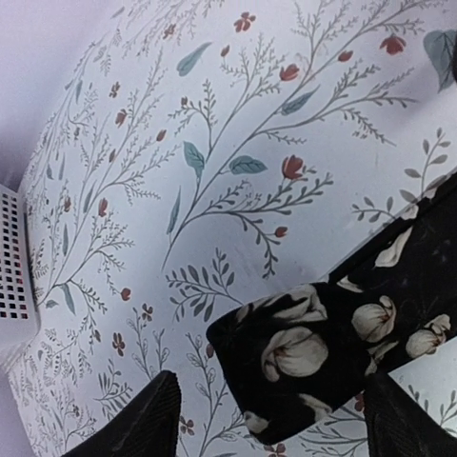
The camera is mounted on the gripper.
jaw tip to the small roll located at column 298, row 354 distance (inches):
0.8
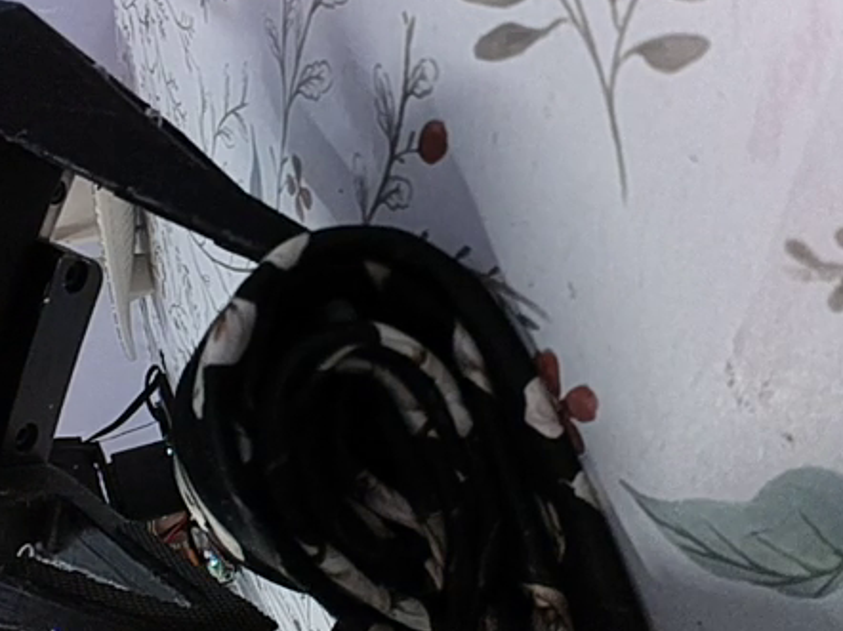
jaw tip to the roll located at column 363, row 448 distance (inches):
1.3
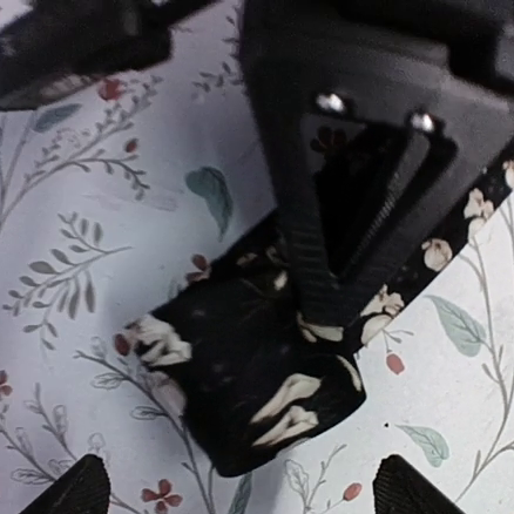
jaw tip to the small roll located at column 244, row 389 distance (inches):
0.9
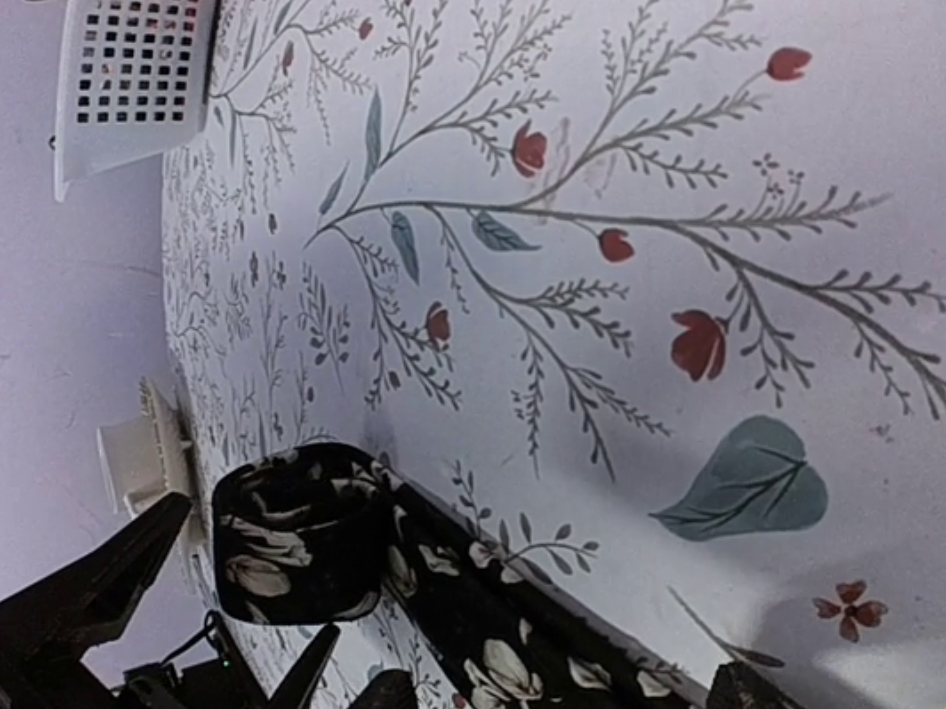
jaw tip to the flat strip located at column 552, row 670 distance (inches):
1.3
